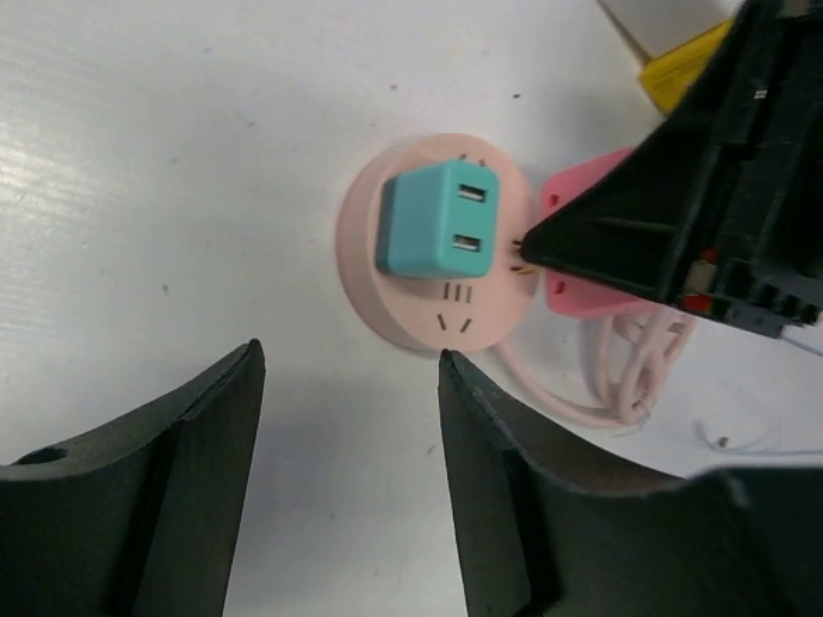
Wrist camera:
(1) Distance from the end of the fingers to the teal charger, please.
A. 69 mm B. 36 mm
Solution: A.
